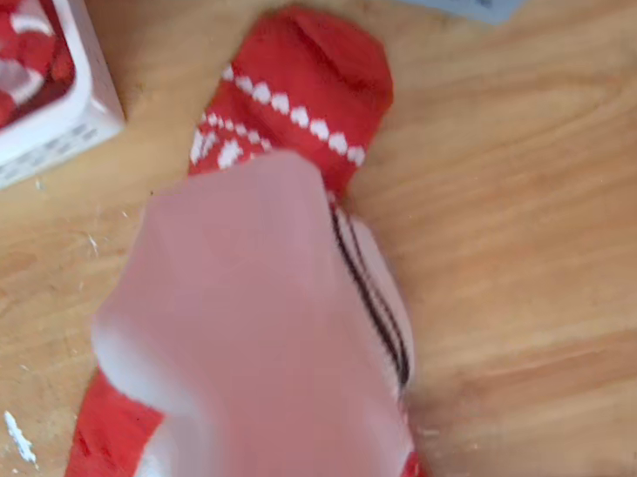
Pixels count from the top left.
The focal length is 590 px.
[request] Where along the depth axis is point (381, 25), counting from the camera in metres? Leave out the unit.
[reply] 0.308
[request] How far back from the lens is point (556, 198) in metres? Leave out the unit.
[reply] 0.307
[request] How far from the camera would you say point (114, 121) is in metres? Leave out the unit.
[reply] 0.272
